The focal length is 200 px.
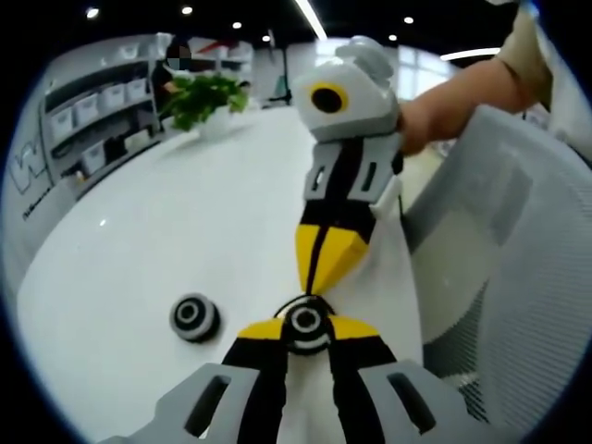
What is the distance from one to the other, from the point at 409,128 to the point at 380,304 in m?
0.166

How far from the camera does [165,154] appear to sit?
2.021 feet

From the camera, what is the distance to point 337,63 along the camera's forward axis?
97 millimetres

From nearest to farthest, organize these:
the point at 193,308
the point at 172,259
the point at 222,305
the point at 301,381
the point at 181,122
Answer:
the point at 301,381
the point at 193,308
the point at 222,305
the point at 172,259
the point at 181,122

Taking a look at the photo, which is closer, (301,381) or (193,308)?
(301,381)

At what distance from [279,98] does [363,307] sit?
202.6 centimetres

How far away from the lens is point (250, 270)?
0.186 metres

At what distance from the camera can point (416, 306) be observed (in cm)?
14.4

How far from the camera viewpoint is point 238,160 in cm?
43.2

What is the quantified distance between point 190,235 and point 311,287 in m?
0.185

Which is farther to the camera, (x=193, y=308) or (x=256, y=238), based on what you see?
(x=256, y=238)

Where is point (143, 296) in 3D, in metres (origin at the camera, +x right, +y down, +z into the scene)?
(-0.175, 0.076, 0.153)

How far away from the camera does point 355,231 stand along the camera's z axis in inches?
4.68

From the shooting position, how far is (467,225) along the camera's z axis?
15.7 cm

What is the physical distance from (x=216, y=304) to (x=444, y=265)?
0.238 meters

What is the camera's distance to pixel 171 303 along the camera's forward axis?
15.1 centimetres

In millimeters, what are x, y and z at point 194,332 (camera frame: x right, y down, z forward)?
(-81, 79, 116)
